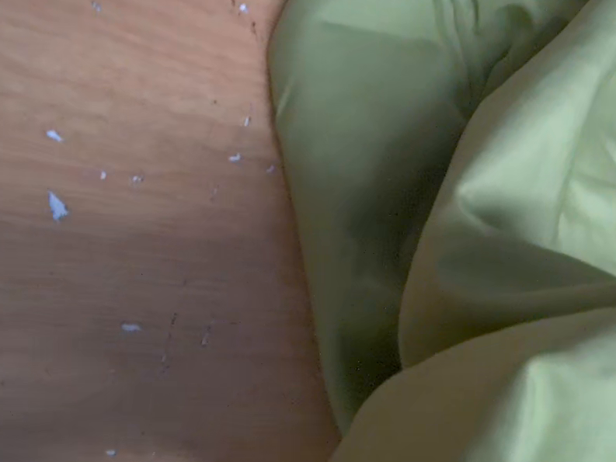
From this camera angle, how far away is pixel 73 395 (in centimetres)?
16.4

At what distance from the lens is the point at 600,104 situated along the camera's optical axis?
23.1 centimetres

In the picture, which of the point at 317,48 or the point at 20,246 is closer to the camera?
the point at 20,246

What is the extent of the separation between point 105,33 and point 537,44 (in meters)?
0.156

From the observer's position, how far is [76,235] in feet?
0.588

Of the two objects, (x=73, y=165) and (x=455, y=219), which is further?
(x=73, y=165)

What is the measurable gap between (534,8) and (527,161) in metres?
0.087

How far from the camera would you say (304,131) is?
0.650 ft

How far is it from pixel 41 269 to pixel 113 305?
0.065ft

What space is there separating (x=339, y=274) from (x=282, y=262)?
0.082 ft

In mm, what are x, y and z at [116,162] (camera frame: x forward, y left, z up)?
(190, 56, 18)

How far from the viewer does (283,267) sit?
0.635 feet

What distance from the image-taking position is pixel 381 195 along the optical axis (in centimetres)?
19.4

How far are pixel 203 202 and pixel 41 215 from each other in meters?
0.044

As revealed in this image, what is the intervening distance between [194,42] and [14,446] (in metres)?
0.133

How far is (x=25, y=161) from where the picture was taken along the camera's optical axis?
0.183 m

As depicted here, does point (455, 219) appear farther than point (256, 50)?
No

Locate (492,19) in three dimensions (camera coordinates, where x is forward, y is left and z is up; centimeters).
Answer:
(21.7, -7.7, 8.1)

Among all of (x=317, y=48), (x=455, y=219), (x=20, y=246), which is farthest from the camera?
(x=317, y=48)

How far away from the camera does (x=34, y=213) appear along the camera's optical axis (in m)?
0.179

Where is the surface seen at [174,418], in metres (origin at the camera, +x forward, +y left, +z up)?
(0.168, 0.038, -0.054)

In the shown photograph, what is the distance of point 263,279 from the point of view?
190mm

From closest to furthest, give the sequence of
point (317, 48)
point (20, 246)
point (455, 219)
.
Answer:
1. point (455, 219)
2. point (20, 246)
3. point (317, 48)
